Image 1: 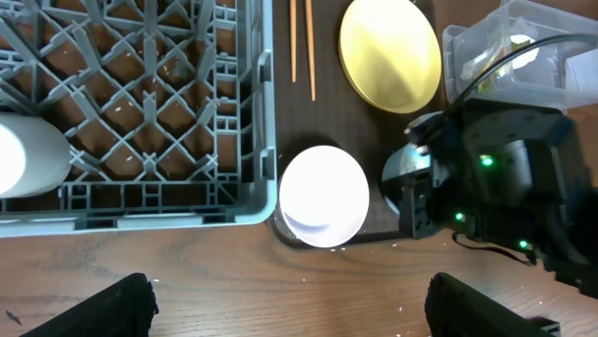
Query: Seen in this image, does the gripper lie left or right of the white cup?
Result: right
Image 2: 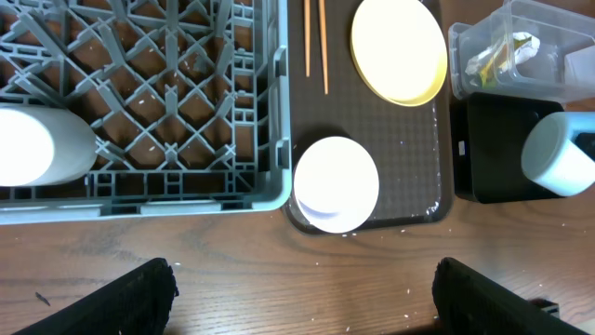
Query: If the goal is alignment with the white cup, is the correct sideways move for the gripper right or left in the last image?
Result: left
